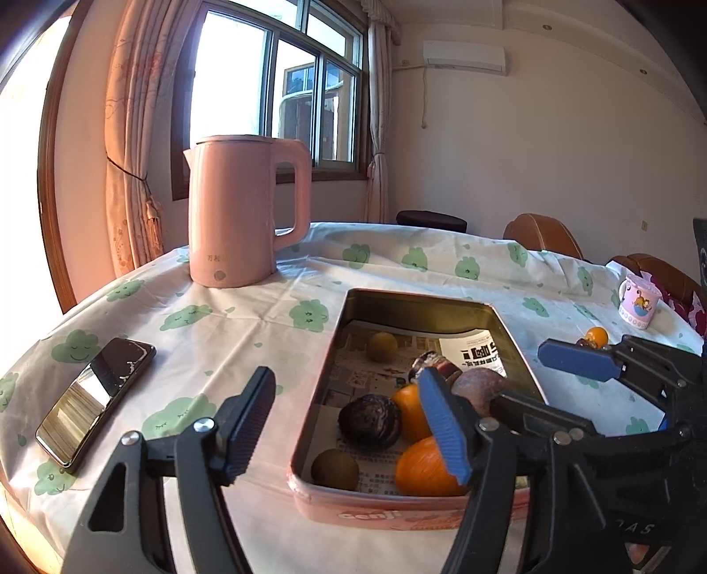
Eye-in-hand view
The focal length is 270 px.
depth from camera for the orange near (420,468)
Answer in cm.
Roughly 11.0 centimeters.
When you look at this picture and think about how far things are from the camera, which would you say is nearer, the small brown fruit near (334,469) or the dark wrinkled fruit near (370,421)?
The small brown fruit.
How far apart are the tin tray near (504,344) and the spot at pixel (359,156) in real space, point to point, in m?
Roughly 2.317 meters.
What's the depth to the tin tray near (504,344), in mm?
Roughly 206 millimeters.
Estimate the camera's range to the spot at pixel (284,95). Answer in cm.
Roughly 128.1 centimeters.
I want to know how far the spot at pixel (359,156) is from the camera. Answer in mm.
Roughly 2116 millimeters.
